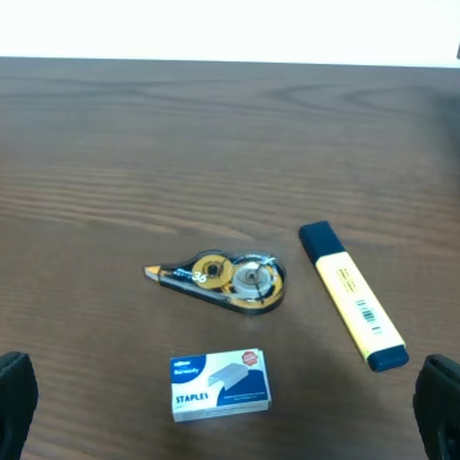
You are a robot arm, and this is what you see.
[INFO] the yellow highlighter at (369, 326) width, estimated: 1 in
